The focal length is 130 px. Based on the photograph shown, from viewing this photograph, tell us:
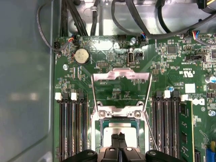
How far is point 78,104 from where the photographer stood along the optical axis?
0.584ft

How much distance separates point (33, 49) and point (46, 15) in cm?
5.7

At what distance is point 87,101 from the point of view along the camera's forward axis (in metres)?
0.182

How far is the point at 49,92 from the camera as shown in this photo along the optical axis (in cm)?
17.9

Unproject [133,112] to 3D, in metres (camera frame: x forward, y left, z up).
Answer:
(0.172, -0.034, -0.038)

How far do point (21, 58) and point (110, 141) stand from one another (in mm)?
135

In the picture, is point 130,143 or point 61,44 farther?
point 61,44

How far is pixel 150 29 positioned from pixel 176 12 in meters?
0.046

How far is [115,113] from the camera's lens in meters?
0.174

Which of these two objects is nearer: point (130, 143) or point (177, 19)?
point (130, 143)

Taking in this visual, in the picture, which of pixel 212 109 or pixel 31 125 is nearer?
pixel 31 125

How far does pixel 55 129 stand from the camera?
18.0 centimetres

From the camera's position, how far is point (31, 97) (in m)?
0.142

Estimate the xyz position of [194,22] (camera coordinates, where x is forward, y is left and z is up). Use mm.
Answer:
(195, -128, 89)

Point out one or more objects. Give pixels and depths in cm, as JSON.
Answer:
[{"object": "green board", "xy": [111, 91], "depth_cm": 18.2}, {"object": "cpu cover", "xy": [121, 75], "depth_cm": 13.4}]

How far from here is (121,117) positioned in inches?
6.85

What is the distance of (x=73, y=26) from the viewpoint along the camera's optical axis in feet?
0.675

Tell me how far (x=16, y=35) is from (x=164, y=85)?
0.576ft
